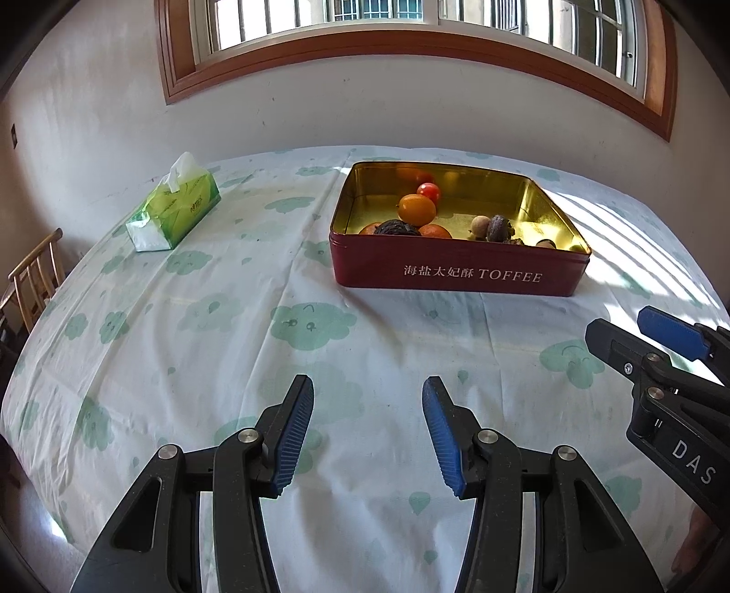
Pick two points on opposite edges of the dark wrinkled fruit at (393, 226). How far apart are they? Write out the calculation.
True size ≈ 2.9 cm
Opposite edges: (378, 226), (416, 228)
Size in the image = sqrt((416 - 378)^2 + (228 - 226)^2) = 38 px
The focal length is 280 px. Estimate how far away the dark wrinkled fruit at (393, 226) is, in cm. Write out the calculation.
Distance = focal length * true size / size in the image = 280 * 2.9 / 38 = 21.4 cm
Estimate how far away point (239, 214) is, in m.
0.345
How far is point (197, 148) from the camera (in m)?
0.647
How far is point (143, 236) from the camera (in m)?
0.289
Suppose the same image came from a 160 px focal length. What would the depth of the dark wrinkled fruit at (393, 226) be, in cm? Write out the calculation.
Distance = focal length * true size / size in the image = 160 * 2.9 / 38 = 12.2 cm
